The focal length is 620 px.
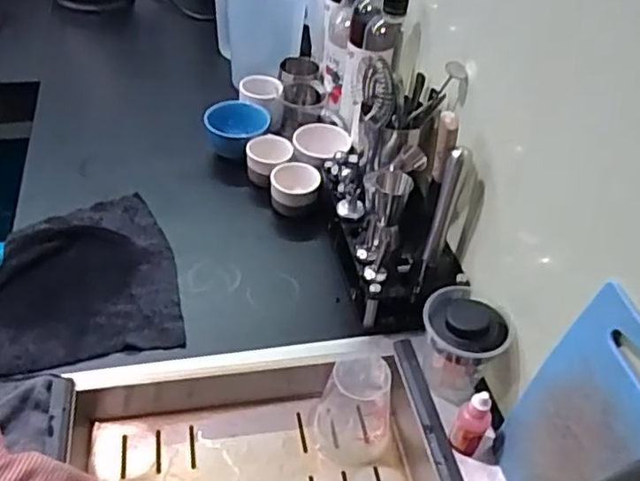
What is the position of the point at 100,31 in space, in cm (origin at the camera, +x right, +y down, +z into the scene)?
(-43.8, -41.7, 123.0)

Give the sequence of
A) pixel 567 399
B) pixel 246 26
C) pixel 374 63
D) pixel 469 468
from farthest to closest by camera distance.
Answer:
1. pixel 246 26
2. pixel 374 63
3. pixel 469 468
4. pixel 567 399

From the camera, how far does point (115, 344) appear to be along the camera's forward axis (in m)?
0.670

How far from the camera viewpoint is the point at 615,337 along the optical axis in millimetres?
454

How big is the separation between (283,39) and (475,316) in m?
0.610

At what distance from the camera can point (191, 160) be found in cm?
94.4

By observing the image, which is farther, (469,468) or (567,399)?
(469,468)

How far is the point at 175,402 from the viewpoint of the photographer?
26.15 inches

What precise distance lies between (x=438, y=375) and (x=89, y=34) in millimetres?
985

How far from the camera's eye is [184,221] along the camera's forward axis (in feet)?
2.696

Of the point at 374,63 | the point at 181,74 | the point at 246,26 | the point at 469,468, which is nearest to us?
the point at 469,468

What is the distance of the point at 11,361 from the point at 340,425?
0.351 meters

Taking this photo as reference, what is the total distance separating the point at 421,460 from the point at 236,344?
9.18 inches

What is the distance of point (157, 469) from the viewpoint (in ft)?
2.028

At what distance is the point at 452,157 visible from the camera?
62.9 centimetres

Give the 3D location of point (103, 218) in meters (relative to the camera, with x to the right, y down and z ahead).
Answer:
(-0.284, -0.029, 0.813)

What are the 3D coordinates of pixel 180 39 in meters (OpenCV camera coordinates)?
(-0.279, -0.403, 1.238)

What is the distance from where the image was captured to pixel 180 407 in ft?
2.195

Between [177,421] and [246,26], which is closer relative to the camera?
[177,421]

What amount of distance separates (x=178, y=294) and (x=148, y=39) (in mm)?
716

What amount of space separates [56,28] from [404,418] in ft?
3.359

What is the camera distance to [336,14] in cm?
91.9

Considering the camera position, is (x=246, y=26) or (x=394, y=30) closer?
(x=394, y=30)
